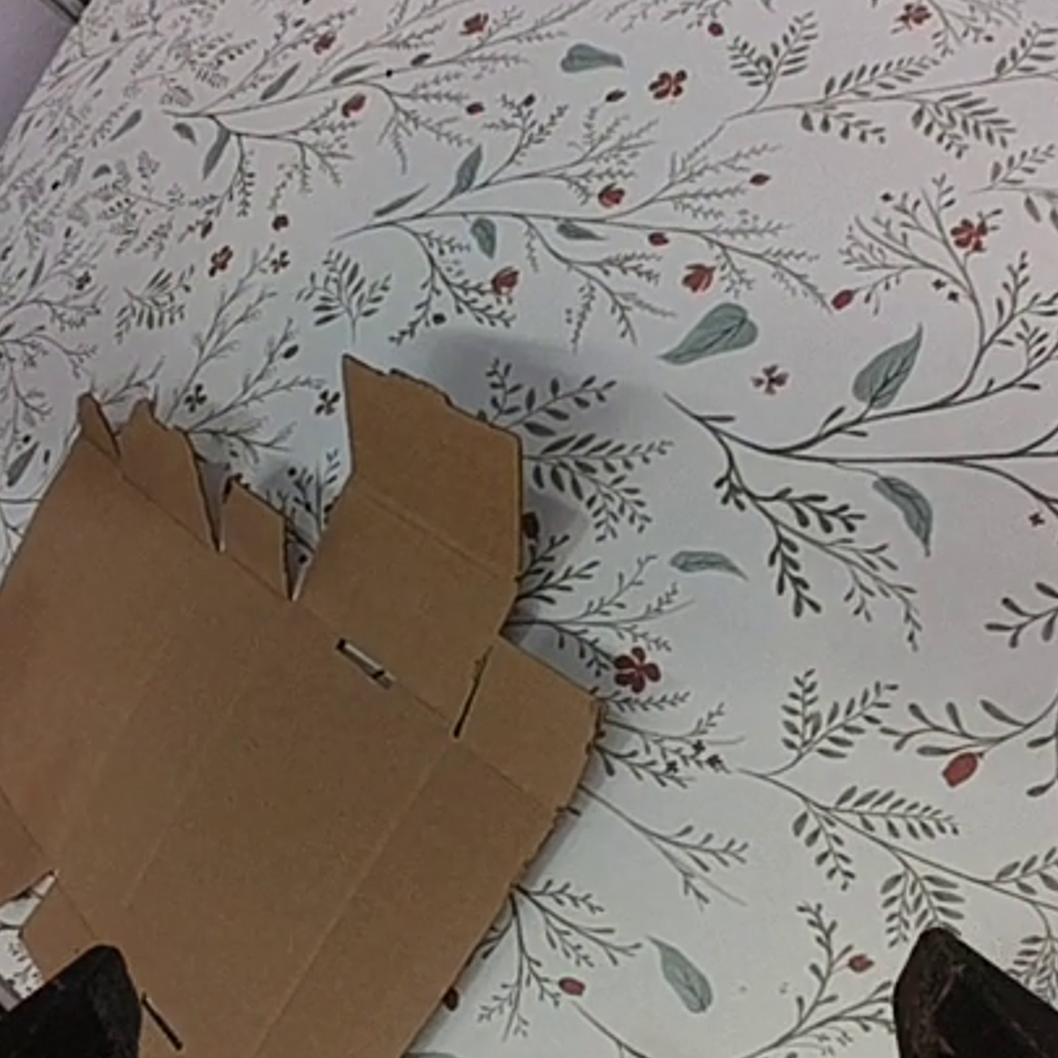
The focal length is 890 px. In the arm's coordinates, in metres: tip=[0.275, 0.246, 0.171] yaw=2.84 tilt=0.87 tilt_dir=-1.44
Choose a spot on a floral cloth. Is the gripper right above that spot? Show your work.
Floral cloth: pixel (876, 262)
Where the gripper would land: (773, 893)
Error right in the image ≈ 0.058 m
Error up in the image ≈ 0.194 m
Image right, in the arm's axes = (cos(yaw), sin(yaw)) = (cos(2.84), sin(2.84)) = (-0.955, 0.297)
Image up, in the arm's axes = (-sin(yaw), cos(yaw)) = (-0.297, -0.955)
Move = error right * image right + error up * image up = 0.058 * (-0.955, 0.297) + 0.194 * (-0.297, -0.955) = (-0.113, -0.168) m
Goal = tip + move = (0.275, 0.246) + (-0.113, -0.168) = (0.162, 0.078) m
Length of the move = sqrt((-0.113)^2 + (-0.168)^2) = 0.202 m
Lined up (within 0.02 m)? 0.202 >= 0.02, so no
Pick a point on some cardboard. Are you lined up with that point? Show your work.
Cardboard: pixel (283, 798)
Where the gripper would land: (773, 893)
Error right in the image ≈ -0.173 m
Error up in the image ≈ 0.034 m
Image right, in the arm's axes = (cos(yaw), sin(yaw)) = (cos(2.84), sin(2.84)) = (-0.955, 0.297)
Image up, in the arm's axes = (-sin(yaw), cos(yaw)) = (-0.297, -0.955)
Move = error right * image right + error up * image up = -0.173 * (-0.955, 0.297) + 0.034 * (-0.297, -0.955) = (0.155, -0.084) m
Goal = tip + move = (0.275, 0.246) + (0.155, -0.084) = (0.430, 0.162) m
Length of the move = sqrt(0.155^2 + (-0.084)^2) = 0.176 m
Lined up (within 0.02 m)? 0.176 >= 0.02, so no
